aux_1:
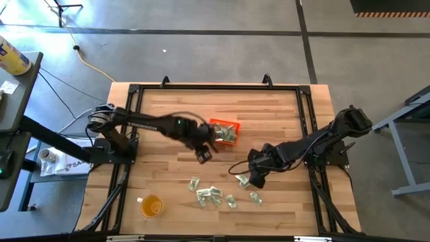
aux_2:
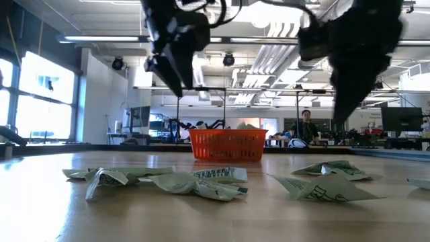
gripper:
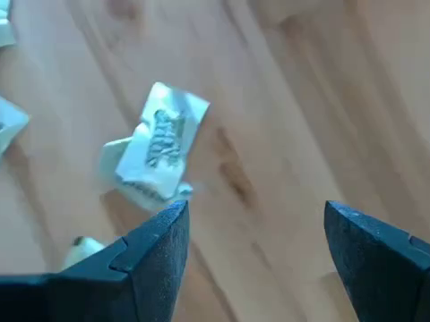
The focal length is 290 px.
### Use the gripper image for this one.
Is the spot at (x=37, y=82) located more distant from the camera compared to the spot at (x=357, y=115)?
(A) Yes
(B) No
(A) Yes

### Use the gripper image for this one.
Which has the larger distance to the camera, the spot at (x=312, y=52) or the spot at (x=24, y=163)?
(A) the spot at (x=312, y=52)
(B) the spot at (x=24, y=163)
(B) the spot at (x=24, y=163)

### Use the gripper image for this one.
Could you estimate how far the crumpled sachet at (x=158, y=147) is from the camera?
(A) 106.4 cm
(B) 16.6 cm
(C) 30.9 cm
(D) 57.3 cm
(B) 16.6 cm

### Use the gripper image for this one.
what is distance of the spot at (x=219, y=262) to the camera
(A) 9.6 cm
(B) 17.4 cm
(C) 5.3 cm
(B) 17.4 cm

